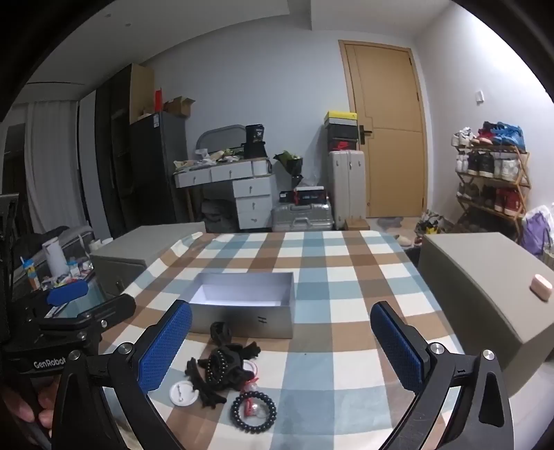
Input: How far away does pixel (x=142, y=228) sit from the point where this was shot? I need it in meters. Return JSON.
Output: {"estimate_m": 0.857}
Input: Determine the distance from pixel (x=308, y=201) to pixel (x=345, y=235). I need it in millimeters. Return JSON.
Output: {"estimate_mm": 966}
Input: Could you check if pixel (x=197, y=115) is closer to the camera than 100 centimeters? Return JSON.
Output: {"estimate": false}
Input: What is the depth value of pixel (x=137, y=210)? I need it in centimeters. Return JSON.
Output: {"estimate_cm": 213.1}
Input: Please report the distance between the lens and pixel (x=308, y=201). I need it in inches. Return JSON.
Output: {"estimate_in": 63.0}
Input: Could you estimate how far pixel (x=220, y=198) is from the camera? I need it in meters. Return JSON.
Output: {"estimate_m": 2.325}
